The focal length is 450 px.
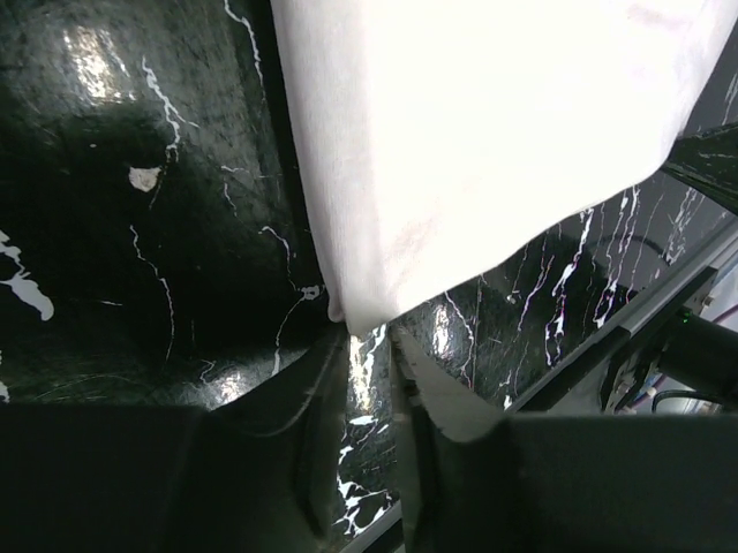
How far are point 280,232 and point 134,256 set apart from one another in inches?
1.45

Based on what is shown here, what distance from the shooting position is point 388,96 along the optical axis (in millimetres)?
117

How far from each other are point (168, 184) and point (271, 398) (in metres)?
0.052

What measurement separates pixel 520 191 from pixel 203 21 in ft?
0.398

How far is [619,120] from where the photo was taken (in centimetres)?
19.7

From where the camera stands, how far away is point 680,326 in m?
0.403

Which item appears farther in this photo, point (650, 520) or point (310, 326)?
point (310, 326)

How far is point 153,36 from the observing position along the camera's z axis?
0.086m

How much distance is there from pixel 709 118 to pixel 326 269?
30.3 centimetres

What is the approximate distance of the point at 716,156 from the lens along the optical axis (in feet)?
0.769

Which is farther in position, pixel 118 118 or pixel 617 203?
pixel 617 203

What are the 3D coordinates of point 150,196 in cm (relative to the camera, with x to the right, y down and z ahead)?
(-4.8, -1.8, 9.7)

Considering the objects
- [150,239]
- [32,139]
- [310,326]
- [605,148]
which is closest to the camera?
[32,139]

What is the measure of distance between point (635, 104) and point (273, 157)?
17.5 centimetres

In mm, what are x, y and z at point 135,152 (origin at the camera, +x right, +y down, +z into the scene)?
(-49, -27, 92)

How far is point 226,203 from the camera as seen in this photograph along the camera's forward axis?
109mm

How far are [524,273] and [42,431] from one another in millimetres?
209

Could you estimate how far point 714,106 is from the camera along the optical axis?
288mm

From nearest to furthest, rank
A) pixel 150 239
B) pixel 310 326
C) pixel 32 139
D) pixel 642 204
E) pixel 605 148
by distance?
pixel 32 139
pixel 150 239
pixel 310 326
pixel 605 148
pixel 642 204

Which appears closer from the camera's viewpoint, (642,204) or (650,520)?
(650,520)

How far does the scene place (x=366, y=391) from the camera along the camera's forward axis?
13.5cm

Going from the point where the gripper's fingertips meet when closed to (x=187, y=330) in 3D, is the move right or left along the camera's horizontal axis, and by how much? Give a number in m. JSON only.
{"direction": "left", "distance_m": 0.046}

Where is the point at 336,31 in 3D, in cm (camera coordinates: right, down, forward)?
(-0.8, -5.7, 10.3)

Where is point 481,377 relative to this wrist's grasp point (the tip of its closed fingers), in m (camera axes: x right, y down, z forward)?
(0.059, 0.031, 0.084)

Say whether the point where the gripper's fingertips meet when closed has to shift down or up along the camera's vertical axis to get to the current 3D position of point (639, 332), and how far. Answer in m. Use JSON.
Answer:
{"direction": "down", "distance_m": 0.026}

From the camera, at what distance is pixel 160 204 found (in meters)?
0.100

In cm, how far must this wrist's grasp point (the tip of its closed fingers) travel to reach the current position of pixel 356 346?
1.1
